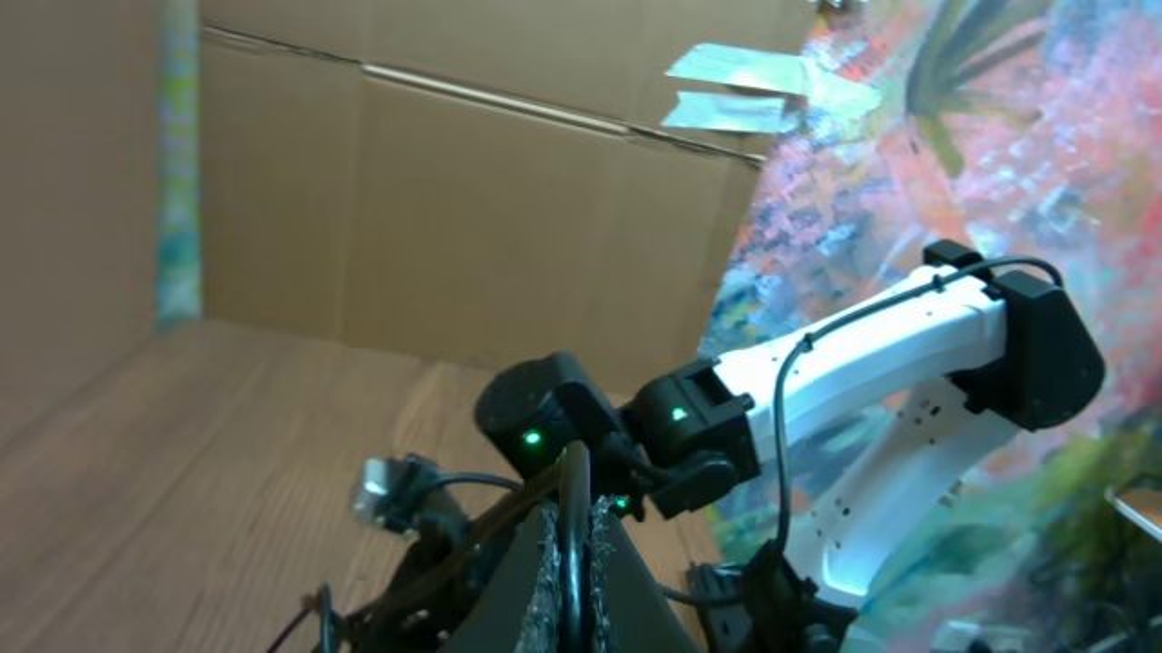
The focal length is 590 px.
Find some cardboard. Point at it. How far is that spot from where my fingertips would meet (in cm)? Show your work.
Where the fingertips would meet: at (576, 535), depth ≈ 9.5 cm
Cardboard: at (454, 220), depth ≈ 89.9 cm
Ahead = object depth - fingertip depth = 89.9 - 9.5 = 80.4 cm
Right of the fingertips ≈ -19.4 cm
Down from the fingertips ≈ -19.6 cm
Total distance = √(ahead² + right² + down²) = √(80.4² + (-19.4)² + (-19.6)²) = 85.0 cm
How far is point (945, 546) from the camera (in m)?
1.317
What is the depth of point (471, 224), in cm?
90.4
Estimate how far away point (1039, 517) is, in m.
1.296
